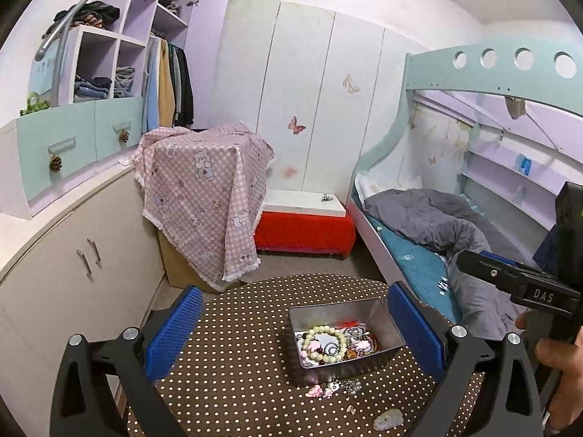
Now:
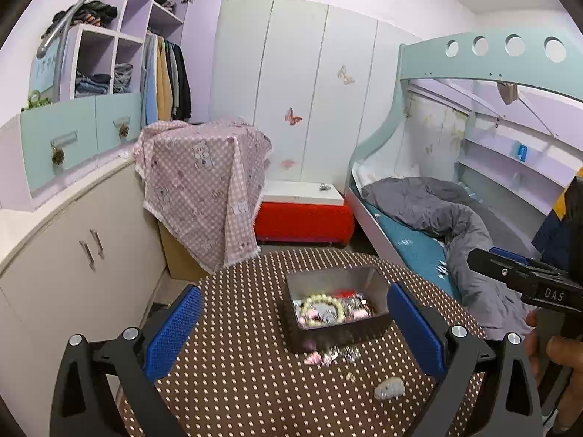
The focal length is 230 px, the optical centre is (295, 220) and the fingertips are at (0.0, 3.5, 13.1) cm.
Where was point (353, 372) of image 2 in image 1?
[353, 404]
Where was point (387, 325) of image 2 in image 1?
[388, 358]
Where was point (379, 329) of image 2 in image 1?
[381, 361]
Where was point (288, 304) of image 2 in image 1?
[290, 335]
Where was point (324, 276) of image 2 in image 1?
[327, 308]
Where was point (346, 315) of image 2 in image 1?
[349, 347]
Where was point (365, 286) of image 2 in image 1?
[368, 317]
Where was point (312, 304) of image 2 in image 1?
[314, 335]
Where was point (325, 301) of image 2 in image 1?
[328, 331]
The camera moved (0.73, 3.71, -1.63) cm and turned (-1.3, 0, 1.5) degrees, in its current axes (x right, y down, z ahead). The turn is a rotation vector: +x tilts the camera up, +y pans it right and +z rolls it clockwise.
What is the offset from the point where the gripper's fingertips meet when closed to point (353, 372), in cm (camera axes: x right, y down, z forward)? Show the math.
In image 1: (353, 404)
Lens distortion: too large to triangulate
Estimated depth ≈ 24.2 cm
Right of the camera ≈ 7.5 cm
Down from the camera ≈ 19.7 cm
From the fingertips = (right, down, depth) − fingertips = (7.5, 19.7, 24.2) − (0.0, 3.5, 13.1) = (7.5, 16.2, 11.1) cm
Would closing now pinch that exact spot? no
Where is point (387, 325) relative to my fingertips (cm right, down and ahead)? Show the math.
In image 1: (388, 358)
Lens distortion: too large to triangulate
Estimated depth ≈ 27.6 cm
Right of the camera ≈ 12.8 cm
Down from the camera ≈ 14.7 cm
From the fingertips = (right, down, depth) − fingertips = (12.8, 14.7, 27.6) − (0.0, 3.5, 13.1) = (12.8, 11.2, 14.5) cm
Would closing now pinch that exact spot? no
